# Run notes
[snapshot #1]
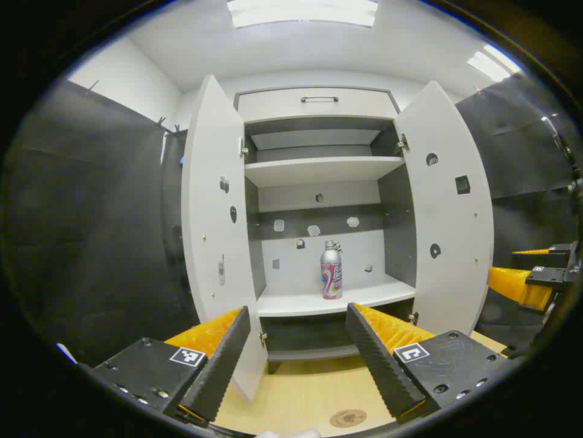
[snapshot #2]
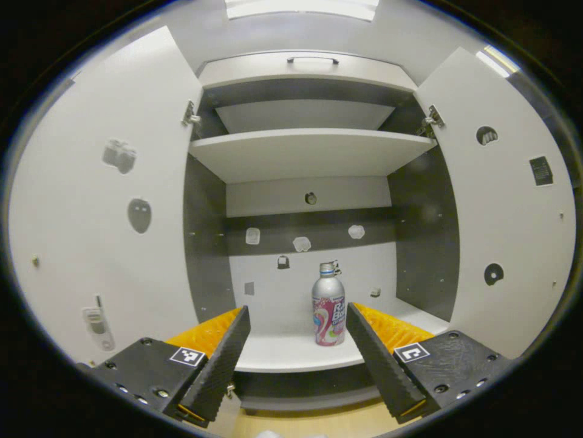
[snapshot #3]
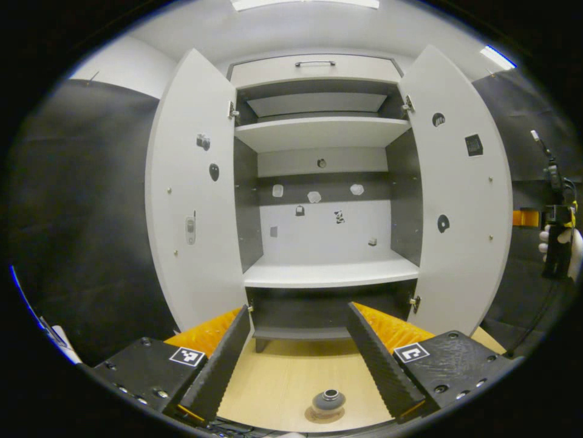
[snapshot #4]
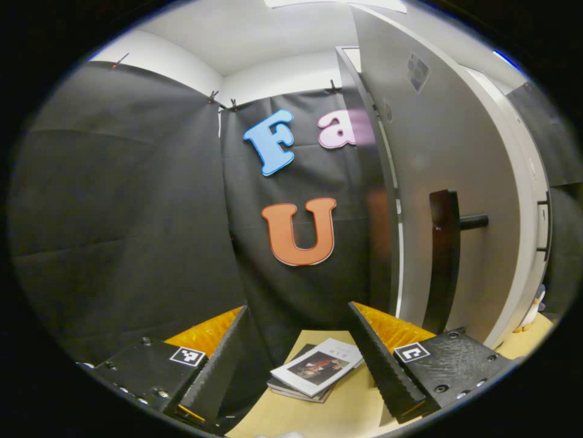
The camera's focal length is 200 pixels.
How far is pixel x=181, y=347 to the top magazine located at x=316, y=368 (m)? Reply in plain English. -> About 0.549 m, straight-line.
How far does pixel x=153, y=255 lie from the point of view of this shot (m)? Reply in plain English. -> Its depth is about 0.510 m.
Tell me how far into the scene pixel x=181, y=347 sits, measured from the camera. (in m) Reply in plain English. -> About 0.069 m from the camera.
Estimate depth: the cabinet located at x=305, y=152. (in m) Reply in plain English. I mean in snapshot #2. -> About 0.363 m.
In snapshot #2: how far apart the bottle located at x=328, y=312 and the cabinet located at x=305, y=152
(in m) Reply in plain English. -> Just about 0.342 m.
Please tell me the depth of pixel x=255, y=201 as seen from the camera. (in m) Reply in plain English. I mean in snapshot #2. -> It's 0.516 m away.
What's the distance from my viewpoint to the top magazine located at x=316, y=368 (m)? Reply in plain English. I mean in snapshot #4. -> The top magazine located at x=316, y=368 sits about 0.404 m away.
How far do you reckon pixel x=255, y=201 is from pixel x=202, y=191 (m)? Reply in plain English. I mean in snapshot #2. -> roughly 0.179 m
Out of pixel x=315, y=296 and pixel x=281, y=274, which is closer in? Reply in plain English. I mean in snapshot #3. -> That's pixel x=281, y=274.
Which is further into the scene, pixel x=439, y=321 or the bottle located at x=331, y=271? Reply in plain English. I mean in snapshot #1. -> The bottle located at x=331, y=271 lies farther out.
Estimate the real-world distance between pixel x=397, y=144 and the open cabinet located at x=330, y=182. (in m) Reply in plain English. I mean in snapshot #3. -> 0.283 m
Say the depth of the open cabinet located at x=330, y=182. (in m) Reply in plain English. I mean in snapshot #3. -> Looks like 0.668 m.
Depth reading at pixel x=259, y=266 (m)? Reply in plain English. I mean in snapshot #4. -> Roughly 0.891 m.
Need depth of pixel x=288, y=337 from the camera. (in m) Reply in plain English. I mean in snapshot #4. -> 0.868 m.
